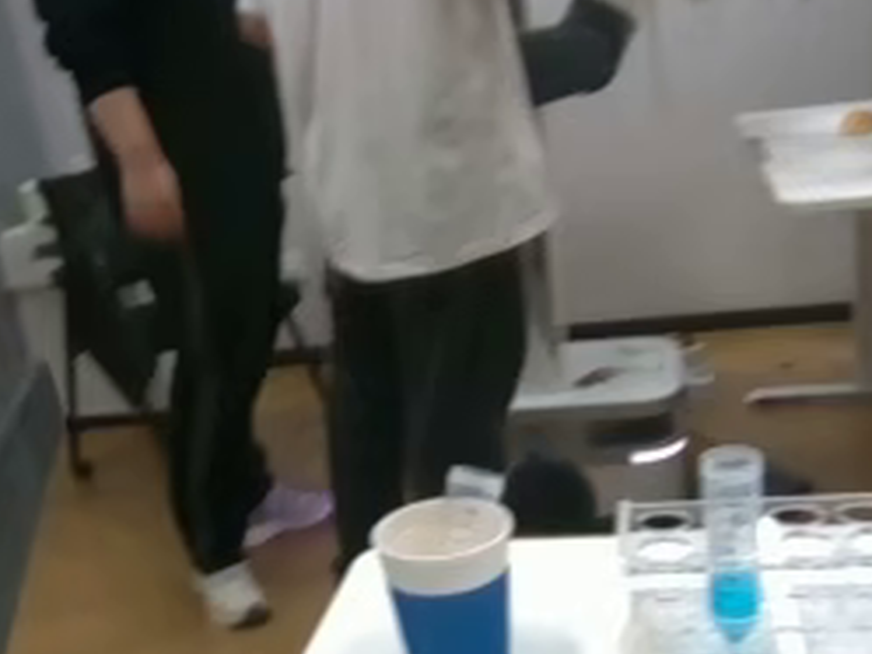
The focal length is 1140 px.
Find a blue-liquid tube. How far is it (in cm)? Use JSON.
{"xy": [733, 466], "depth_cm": 59.4}
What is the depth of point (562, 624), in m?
0.69
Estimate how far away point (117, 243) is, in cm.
247.1
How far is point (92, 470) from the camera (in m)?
3.15
